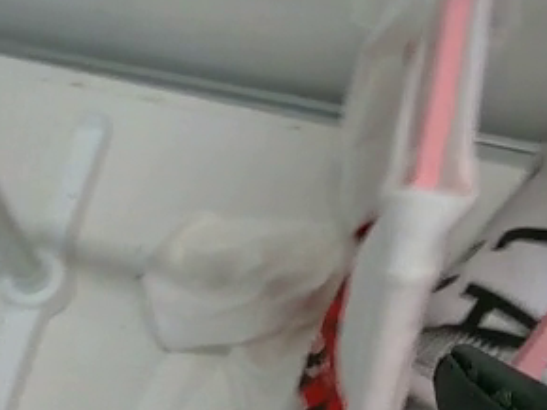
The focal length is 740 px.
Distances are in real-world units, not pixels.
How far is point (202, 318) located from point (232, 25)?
294mm

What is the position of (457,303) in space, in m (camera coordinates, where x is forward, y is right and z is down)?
(0.308, 0.075, 0.040)

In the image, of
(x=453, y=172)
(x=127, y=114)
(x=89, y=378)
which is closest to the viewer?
(x=453, y=172)

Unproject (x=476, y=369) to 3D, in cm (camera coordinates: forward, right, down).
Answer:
(12.9, 3.5, 2.8)

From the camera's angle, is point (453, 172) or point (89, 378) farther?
point (89, 378)

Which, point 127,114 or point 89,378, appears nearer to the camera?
point 89,378

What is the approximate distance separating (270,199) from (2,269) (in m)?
0.251

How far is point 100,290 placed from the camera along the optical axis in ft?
2.095

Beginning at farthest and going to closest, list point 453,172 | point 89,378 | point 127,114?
1. point 127,114
2. point 89,378
3. point 453,172

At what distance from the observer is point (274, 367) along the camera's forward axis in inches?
23.56

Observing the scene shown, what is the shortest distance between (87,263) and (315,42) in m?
0.301

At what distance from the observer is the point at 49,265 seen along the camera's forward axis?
618 mm

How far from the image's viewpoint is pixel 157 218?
678mm

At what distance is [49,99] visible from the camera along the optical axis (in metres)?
0.757

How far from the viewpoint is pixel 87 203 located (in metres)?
0.687

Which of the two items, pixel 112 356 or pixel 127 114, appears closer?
pixel 112 356

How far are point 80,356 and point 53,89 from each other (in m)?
0.300

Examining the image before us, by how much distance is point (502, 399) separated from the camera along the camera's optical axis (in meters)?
0.116

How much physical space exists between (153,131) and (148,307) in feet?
0.623

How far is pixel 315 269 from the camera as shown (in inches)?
25.40

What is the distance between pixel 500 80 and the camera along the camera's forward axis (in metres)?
0.706

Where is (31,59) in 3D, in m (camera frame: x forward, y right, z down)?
(0.791, -0.262, -0.156)

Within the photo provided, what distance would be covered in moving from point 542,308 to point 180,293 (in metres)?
0.394
